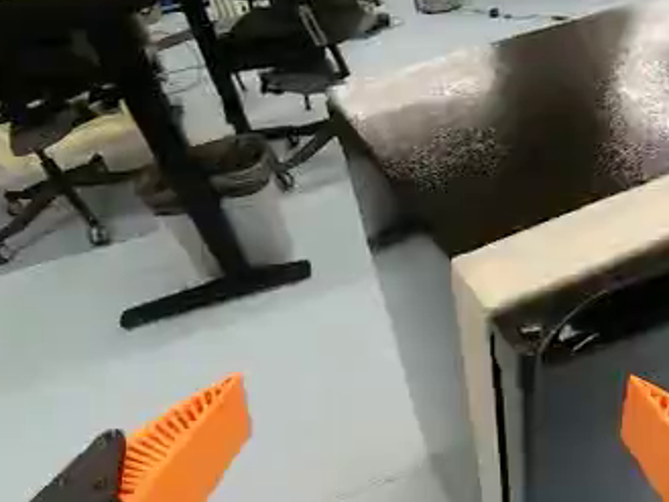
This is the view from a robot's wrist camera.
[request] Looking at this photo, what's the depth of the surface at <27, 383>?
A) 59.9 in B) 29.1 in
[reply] A
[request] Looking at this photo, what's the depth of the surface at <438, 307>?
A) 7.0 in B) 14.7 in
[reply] B
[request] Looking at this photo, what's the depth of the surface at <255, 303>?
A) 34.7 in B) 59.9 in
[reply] B
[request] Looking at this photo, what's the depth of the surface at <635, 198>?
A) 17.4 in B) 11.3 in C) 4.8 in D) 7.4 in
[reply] B
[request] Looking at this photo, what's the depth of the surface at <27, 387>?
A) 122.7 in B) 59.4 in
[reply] B
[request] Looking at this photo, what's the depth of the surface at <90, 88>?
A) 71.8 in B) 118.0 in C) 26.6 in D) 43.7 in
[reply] A
